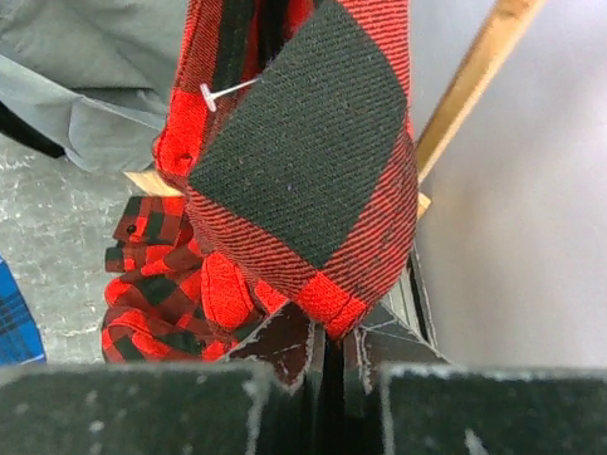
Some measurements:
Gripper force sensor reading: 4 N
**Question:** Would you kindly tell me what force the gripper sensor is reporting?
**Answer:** The gripper force sensor is reporting 4 N.

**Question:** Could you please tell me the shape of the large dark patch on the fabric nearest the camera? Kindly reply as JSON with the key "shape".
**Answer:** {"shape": "four-sided, like a tilted square"}

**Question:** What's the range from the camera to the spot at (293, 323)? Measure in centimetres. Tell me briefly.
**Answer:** Close to 9.6 cm.

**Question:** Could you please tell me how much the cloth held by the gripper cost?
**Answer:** Sorry, the photo can't show that.

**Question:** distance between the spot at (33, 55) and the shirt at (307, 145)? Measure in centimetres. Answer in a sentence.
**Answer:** That's roughly 43.5 cm.

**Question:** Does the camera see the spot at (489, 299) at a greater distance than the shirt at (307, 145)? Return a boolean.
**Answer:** True

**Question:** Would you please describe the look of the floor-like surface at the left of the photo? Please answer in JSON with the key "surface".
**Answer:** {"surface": "grey and mottled"}

